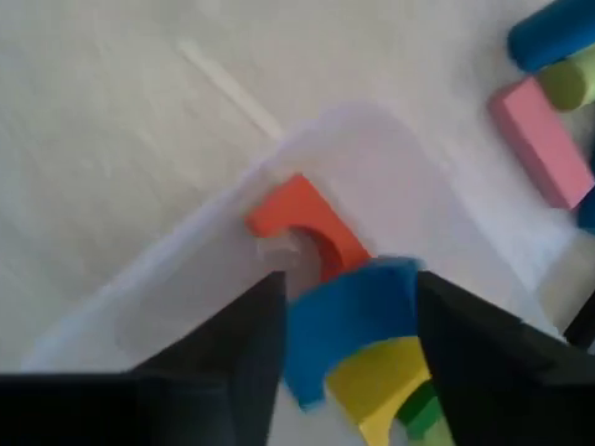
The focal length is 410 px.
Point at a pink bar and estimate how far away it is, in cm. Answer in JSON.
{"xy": [526, 119], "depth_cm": 22.0}
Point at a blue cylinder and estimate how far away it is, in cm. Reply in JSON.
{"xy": [573, 24], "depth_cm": 19.5}
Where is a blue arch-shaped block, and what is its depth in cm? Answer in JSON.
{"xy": [356, 314], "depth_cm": 13.2}
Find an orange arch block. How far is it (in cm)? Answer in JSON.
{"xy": [295, 208], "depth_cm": 17.3}
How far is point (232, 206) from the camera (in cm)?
19.2
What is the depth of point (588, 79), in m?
0.214
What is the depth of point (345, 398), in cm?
16.7
